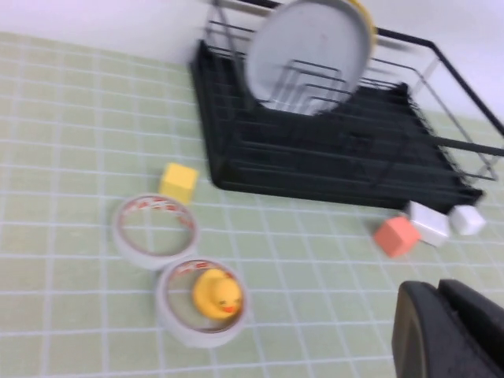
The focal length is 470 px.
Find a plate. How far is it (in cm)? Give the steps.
Pixel: (309, 54)
Edges: (247, 57), (368, 57)
Size in pixels = 368 - 247 = 121 px
Physical size ≈ 18.4 cm
Depth = focal length * physical size / size in pixels = 470 * 18.4 / 121 = 71.5 cm
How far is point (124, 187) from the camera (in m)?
0.556
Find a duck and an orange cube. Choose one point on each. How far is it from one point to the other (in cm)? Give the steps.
Duck: at (217, 294), depth ≈ 45.2 cm
Orange cube: at (398, 235), depth ≈ 60.4 cm
Gap in the image plane ≈ 22.2 cm
Depth gap = 60.4 - 45.2 = 15.2 cm
Straight-line distance = sqrt(gap in the image plane^2 + depth gap^2) = sqrt(22.2^2 + 15.2^2) = 26.9 cm
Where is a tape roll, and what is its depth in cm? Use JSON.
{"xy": [138, 256], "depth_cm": 48.0}
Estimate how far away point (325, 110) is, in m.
0.783
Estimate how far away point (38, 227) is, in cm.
48.3
